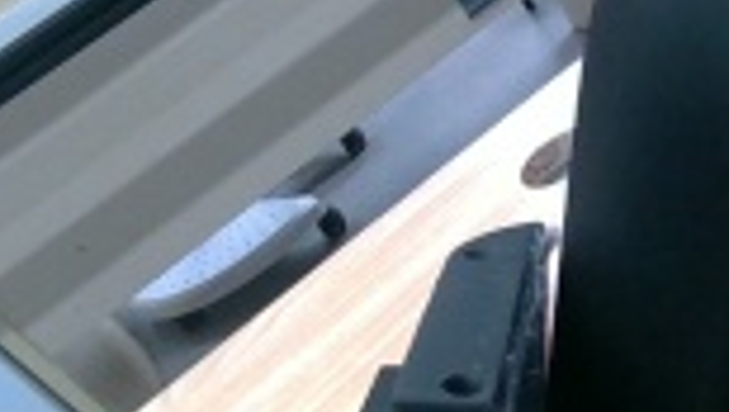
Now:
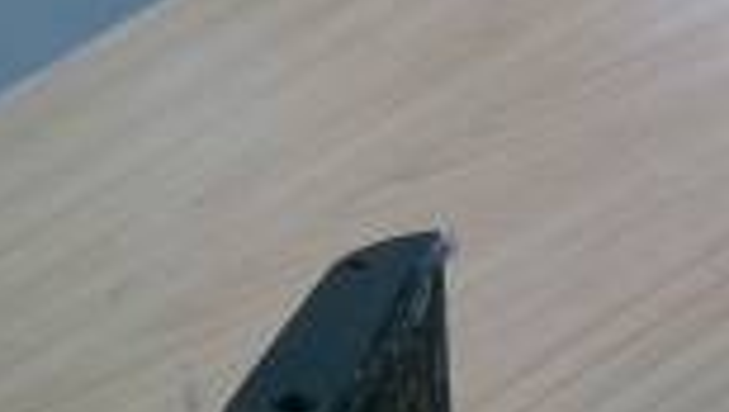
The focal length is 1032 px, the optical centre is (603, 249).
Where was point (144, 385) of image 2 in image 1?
out of view
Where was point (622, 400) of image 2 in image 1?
out of view
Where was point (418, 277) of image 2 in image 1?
on the gripper
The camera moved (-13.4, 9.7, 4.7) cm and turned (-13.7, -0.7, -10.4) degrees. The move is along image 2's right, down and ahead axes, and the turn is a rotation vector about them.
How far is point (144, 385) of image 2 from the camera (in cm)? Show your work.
Same point in image 1: out of view, so can't triangulate
Depth ~ 31.3 cm
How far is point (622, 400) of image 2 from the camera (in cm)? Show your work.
Same point in image 1: out of view, so can't triangulate
Depth ~ 24.7 cm
